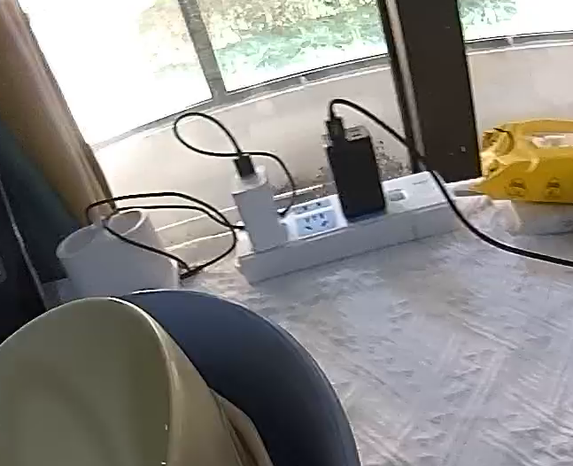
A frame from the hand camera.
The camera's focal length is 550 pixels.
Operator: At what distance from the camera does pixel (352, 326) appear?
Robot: It's 0.379 metres away.
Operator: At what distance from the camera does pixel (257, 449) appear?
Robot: It's 0.125 metres away.
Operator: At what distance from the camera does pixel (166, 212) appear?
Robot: It's 0.520 metres away.
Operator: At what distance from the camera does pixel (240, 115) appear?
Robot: It's 1.924 metres away.
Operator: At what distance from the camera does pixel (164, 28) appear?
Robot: It's 1.865 metres away.
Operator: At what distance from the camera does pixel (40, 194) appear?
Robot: It's 0.497 metres away.
